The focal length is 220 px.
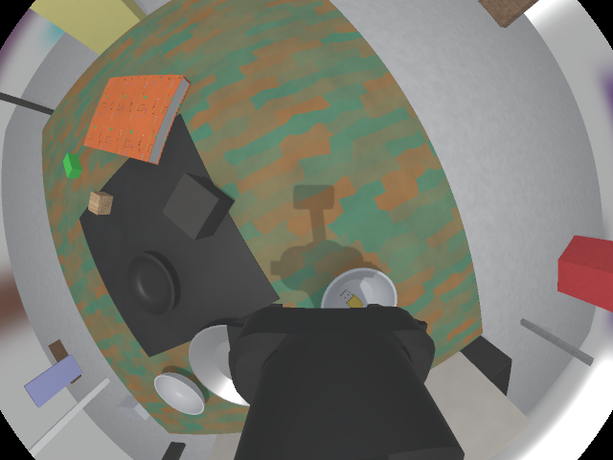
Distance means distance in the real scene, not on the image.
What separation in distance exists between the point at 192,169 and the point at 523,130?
220.0 cm

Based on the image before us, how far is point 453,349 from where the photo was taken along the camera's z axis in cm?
28.7

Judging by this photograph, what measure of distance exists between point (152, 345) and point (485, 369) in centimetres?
155.8

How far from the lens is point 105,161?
25.6cm

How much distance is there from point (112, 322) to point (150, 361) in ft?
0.352

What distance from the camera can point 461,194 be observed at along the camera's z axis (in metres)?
1.095

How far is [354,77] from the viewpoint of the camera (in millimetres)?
250

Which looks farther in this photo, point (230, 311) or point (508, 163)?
point (508, 163)

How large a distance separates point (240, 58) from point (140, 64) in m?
0.214

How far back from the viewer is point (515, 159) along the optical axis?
1.069 metres

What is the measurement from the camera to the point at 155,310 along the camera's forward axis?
0.862 ft

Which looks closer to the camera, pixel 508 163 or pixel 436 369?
pixel 436 369

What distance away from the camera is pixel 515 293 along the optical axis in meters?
1.162

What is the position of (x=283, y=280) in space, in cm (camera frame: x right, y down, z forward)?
(-2.8, 6.3, 27.3)

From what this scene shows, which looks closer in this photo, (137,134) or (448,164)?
(137,134)

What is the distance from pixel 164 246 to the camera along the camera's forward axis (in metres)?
0.267

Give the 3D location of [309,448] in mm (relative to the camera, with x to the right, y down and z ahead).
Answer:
(1, 41, 27)

